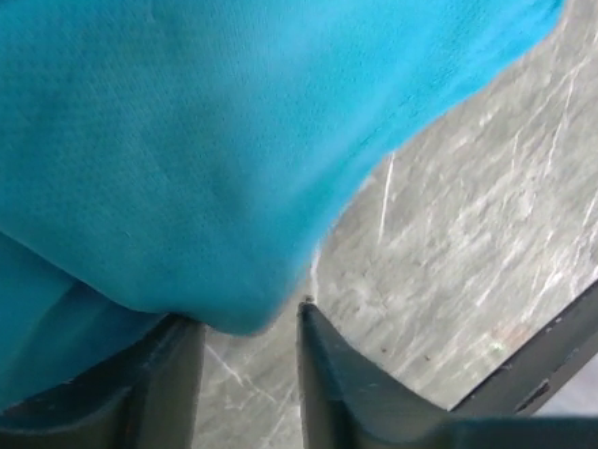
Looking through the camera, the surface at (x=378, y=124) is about 0.15 meters away.
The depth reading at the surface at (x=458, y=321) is 0.28 meters.
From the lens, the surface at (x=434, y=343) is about 0.27 meters away.
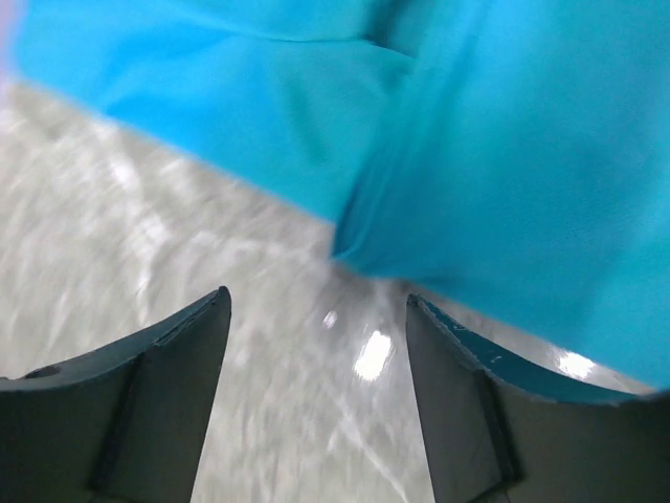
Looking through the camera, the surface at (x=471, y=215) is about 0.18 meters away.
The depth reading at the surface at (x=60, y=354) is 0.28 meters.
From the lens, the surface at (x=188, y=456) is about 0.11 meters away.
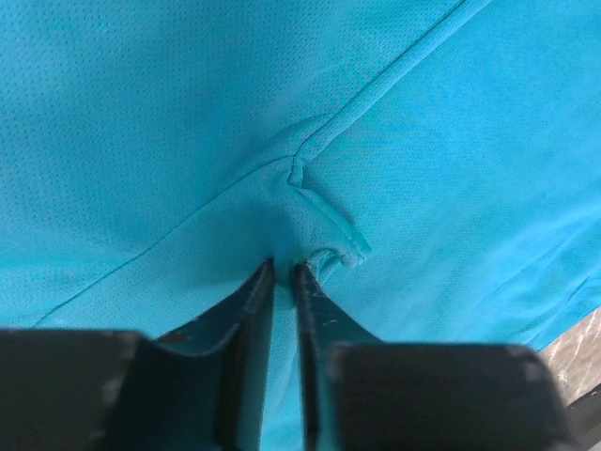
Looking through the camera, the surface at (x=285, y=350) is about 0.17 meters away.
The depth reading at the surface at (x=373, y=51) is 0.13 meters.
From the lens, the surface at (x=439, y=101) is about 0.15 meters away.
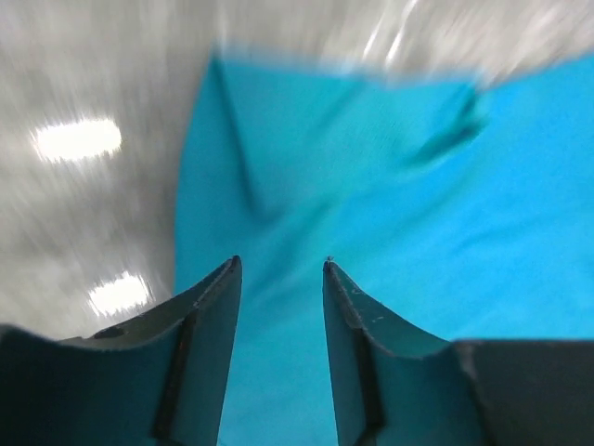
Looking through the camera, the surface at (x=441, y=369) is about 0.04 meters away.
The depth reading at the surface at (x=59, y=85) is 0.15 meters.
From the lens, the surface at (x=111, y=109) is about 0.16 meters away.
